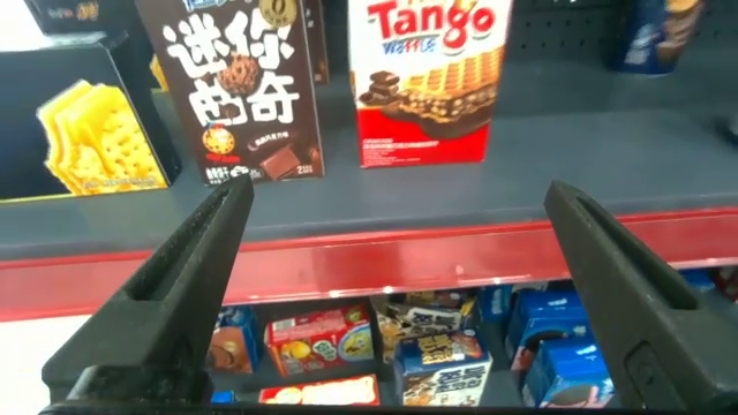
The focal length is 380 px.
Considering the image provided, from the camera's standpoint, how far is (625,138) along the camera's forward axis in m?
0.321

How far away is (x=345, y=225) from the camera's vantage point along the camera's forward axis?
248mm

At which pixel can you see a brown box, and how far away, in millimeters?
[236, 85], 237 millimeters

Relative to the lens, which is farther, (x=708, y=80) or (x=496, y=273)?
(x=708, y=80)

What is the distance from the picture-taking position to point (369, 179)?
28.7 cm

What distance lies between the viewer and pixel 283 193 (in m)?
0.275

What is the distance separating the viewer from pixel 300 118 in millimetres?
256

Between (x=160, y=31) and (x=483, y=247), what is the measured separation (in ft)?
0.766

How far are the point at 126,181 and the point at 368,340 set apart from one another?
418 millimetres

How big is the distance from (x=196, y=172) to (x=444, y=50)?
20.8 centimetres

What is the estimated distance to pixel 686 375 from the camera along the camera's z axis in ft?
0.221

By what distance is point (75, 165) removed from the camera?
10.55 inches

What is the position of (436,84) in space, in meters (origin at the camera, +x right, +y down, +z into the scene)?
(0.045, -0.086, 0.257)

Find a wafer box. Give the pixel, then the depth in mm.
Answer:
(427, 75), 253 mm

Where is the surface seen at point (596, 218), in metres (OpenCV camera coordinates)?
(0.064, 0.002, 0.107)

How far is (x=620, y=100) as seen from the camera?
1.241ft

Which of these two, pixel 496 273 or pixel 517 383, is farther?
pixel 517 383

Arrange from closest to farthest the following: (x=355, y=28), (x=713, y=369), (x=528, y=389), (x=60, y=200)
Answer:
(x=713, y=369) → (x=355, y=28) → (x=60, y=200) → (x=528, y=389)

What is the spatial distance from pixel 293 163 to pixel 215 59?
0.085 metres
